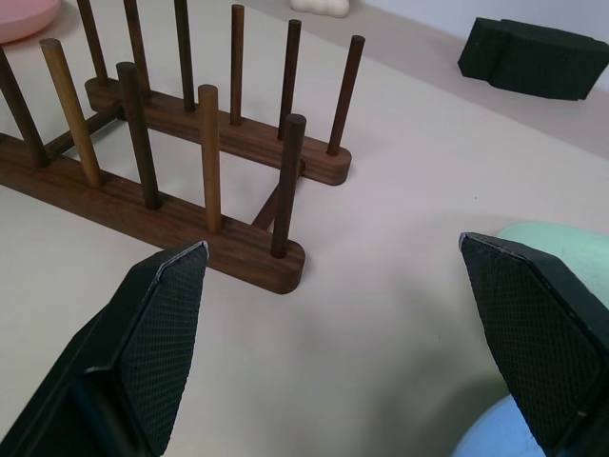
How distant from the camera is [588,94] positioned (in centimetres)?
46.8

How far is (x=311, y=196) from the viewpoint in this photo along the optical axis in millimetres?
267

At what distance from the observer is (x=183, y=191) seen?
246 millimetres

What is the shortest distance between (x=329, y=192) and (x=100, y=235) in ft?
0.49

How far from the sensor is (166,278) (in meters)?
0.07

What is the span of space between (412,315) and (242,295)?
91 mm

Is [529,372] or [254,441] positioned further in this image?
[254,441]

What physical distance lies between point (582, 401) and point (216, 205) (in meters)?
0.16

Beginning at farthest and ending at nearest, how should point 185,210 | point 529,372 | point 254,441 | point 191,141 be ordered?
point 191,141 > point 185,210 > point 254,441 > point 529,372

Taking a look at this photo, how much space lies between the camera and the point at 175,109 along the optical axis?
0.966ft

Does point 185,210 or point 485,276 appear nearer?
point 485,276

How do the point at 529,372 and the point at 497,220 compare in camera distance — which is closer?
the point at 529,372

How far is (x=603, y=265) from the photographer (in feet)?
0.75

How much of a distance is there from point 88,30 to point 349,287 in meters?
0.25

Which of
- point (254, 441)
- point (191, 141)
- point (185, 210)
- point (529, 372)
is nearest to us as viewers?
point (529, 372)

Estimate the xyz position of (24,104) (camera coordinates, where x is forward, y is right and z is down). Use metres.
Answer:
(0.201, -0.149, -0.067)

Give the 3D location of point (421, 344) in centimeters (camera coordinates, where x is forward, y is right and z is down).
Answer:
(18.7, 6.1, 5.8)

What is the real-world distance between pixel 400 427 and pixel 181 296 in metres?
0.12

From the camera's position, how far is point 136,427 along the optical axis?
0.204 ft

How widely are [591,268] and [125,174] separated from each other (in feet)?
0.99

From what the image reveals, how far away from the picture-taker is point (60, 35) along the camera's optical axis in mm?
378

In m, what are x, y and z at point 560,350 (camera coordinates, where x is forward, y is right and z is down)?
(0.065, 0.046, 0.021)

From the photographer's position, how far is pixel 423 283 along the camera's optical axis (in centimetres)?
21.6
